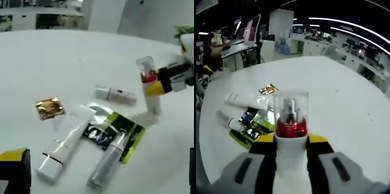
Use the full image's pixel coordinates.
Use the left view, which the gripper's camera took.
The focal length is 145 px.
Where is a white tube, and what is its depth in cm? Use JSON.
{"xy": [63, 148], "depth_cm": 22.6}
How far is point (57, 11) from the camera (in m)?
2.172
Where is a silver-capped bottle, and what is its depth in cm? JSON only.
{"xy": [107, 160], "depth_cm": 22.2}
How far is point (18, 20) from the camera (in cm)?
169.4
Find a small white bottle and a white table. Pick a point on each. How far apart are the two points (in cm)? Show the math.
Small white bottle: pixel (116, 95), depth ≈ 40.2 cm
White table: pixel (24, 64), depth ≈ 47.5 cm
Difference across the image ≈ 35.4 cm
Depth difference = 47.5 - 40.2 = 7.3 cm
Straight-line distance = sqrt(difference across the image^2 + depth difference^2) = sqrt(35.4^2 + 7.3^2) = 36.1 cm
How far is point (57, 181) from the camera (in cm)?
19.5
